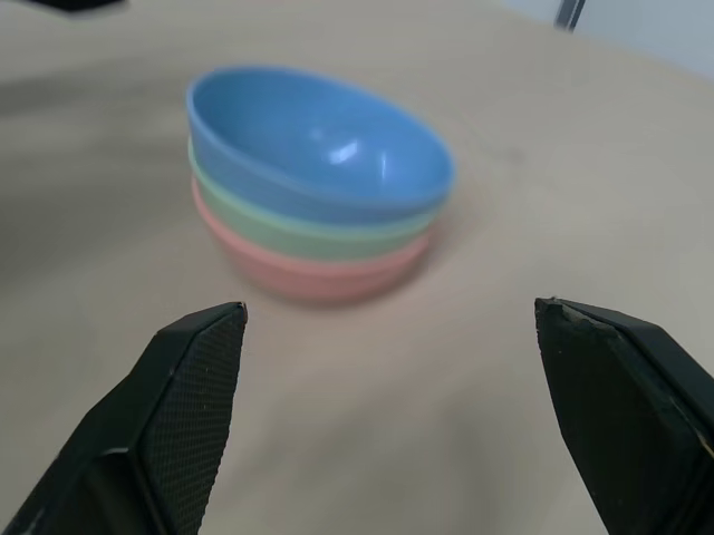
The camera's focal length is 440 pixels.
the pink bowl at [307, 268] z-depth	8 inches
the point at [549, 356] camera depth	4 inches
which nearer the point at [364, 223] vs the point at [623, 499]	the point at [623, 499]
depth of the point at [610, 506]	3 inches
